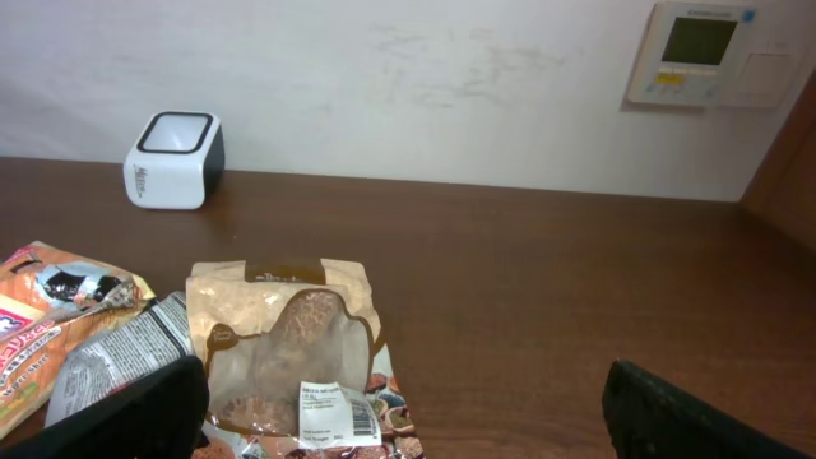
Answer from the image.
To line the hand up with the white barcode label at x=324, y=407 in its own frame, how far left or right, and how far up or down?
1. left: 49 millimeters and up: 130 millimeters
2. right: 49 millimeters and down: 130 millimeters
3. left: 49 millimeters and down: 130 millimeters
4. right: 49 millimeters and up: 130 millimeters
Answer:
3. left: 49 millimeters and down: 130 millimeters
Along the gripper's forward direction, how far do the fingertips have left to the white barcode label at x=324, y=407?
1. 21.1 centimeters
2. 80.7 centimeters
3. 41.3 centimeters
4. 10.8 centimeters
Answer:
4. 10.8 centimeters
